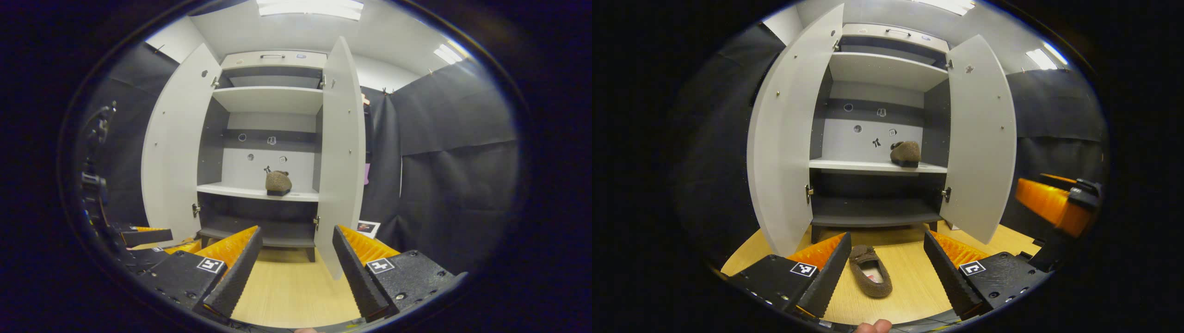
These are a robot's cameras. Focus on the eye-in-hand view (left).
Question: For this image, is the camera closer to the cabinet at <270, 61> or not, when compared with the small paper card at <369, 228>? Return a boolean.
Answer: true

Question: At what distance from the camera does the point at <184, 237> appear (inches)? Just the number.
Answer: 13.6

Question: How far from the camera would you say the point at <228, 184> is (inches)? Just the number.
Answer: 28.2

